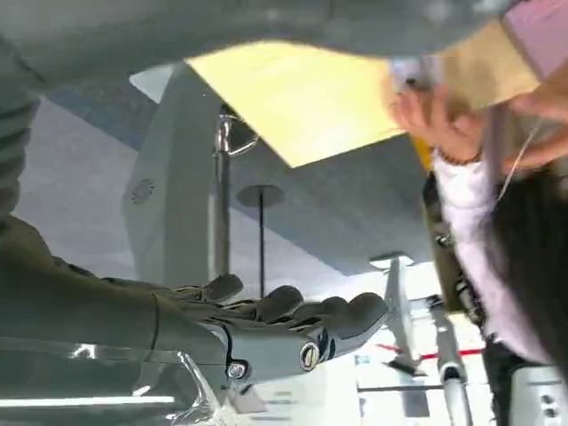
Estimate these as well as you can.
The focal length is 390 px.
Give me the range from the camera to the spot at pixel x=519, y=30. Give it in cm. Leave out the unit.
39.8
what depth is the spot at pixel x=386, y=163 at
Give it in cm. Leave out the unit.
213.9
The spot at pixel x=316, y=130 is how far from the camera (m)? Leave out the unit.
0.543
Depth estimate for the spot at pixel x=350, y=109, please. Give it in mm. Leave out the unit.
508
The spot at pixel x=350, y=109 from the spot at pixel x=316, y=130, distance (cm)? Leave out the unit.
5.7
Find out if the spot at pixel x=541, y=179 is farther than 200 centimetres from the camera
no
